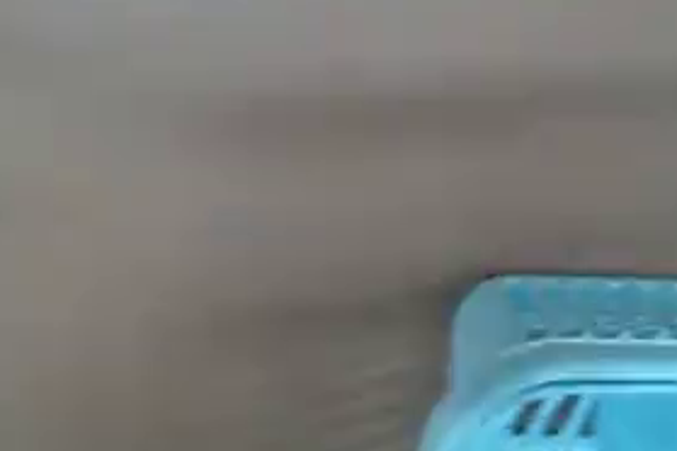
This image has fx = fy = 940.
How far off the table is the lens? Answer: It's 449 millimeters up.
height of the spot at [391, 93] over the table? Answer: Its height is 0 millimeters.
